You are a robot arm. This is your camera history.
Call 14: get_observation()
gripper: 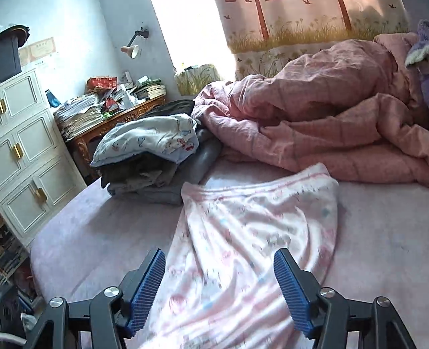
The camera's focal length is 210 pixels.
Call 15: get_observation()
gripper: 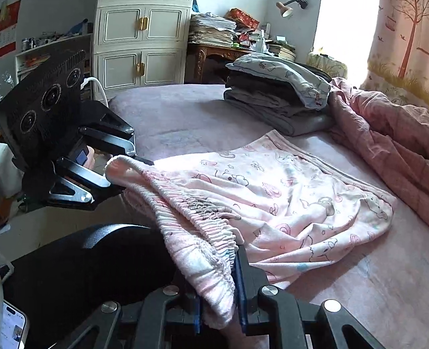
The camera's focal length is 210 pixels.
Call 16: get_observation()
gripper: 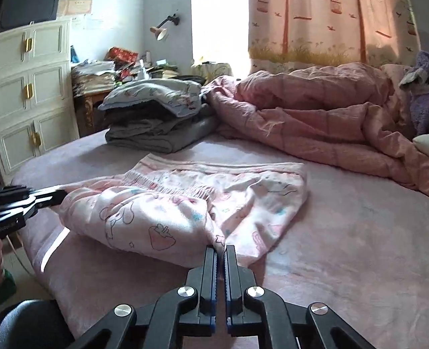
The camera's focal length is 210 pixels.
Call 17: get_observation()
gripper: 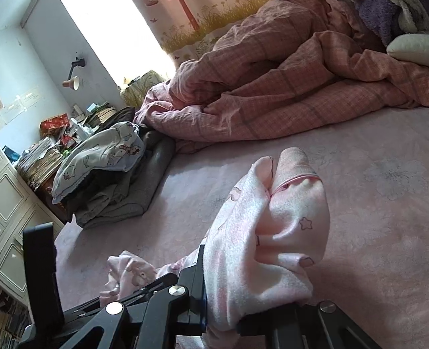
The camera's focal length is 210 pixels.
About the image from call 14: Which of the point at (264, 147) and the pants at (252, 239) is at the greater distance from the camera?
Probably the point at (264, 147).
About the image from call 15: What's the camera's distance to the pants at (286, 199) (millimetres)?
I'd estimate 234 millimetres.
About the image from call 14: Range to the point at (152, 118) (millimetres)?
The point at (152, 118) sits about 485 millimetres away.
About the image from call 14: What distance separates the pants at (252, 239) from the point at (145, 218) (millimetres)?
That's roughly 256 millimetres.
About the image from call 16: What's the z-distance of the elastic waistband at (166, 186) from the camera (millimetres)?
It's about 284 millimetres away.
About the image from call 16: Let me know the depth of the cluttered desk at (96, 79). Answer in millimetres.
Looks like 1146 millimetres.
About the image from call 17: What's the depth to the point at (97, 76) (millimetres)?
I'd estimate 1403 millimetres.
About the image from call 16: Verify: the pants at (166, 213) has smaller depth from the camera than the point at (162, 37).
yep
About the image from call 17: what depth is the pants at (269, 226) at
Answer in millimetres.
It's about 80 millimetres away.
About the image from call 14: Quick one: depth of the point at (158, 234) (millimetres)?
369 millimetres from the camera.
